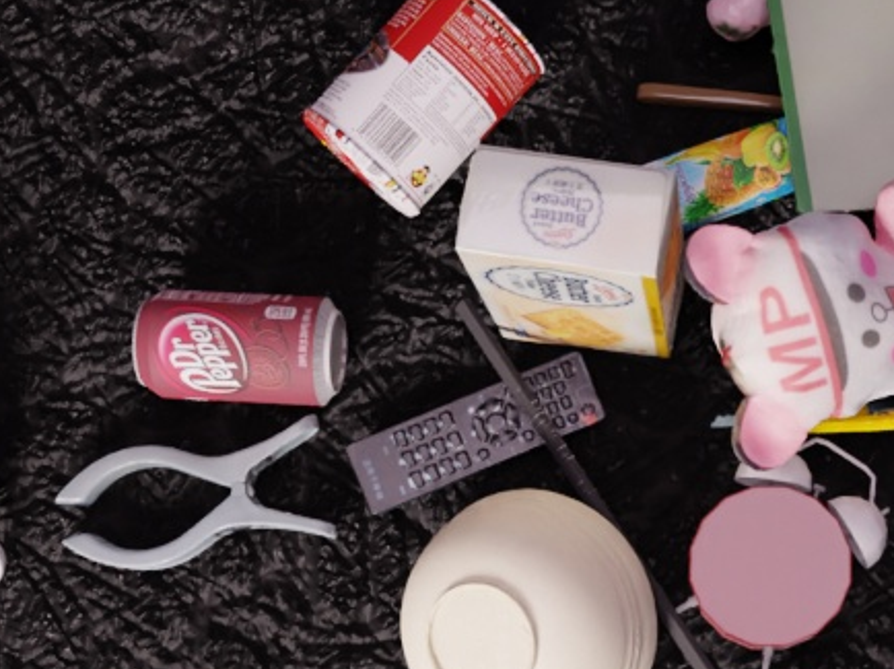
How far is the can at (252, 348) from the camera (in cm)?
110.6
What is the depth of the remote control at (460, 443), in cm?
111.6
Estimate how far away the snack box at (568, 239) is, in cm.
102.5
